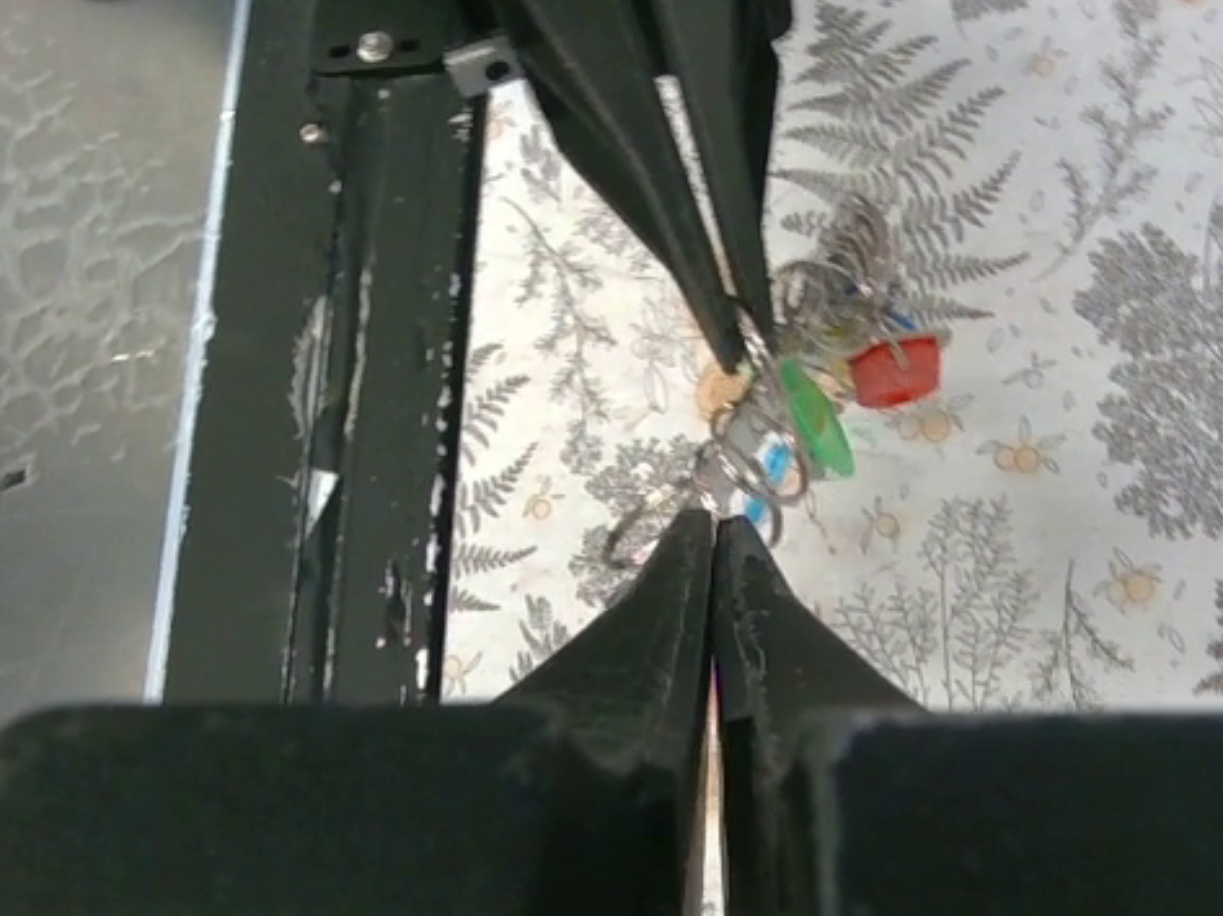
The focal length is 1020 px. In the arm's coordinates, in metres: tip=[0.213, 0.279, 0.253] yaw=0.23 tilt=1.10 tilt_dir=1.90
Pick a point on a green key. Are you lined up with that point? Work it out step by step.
Green key: pixel (805, 407)
Going straight down, the gripper lands at: (839, 599)
Error right in the image ~ 0.008 m (measured parallel to the ground, though from here the point appears left of the landing spot)
Error up in the image ~ 0.030 m
Image right, in the arm's axes = (cos(yaw), sin(yaw)) = (cos(0.23), sin(0.23)) = (0.974, 0.228)
Image up, in the arm's axes = (-sin(yaw), cos(yaw)) = (-0.228, 0.974)
Move = error right * image right + error up * image up = 0.008 * (0.974, 0.228) + 0.030 * (-0.228, 0.974) = (0.001, 0.031) m
New position = tip + move = (0.213, 0.279) + (0.001, 0.031) = (0.214, 0.310) m
Distance to move = sqrt(0.001**2 + 0.031**2) = 0.031 m
Lined up (within 0.02 m)? 0.031 >= 0.02, so no
